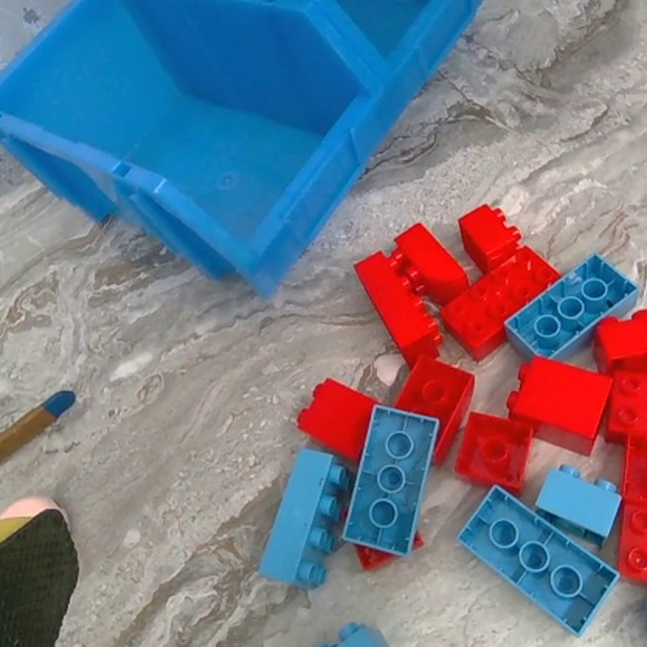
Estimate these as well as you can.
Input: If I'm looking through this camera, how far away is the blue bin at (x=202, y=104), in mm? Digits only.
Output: 514
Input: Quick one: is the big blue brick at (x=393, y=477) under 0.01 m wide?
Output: no
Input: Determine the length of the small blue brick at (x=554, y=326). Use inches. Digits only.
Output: 3
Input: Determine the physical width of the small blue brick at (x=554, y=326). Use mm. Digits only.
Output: 35
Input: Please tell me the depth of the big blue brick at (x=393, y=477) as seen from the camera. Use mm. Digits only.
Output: 288
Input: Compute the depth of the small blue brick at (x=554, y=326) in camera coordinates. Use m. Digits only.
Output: 0.32
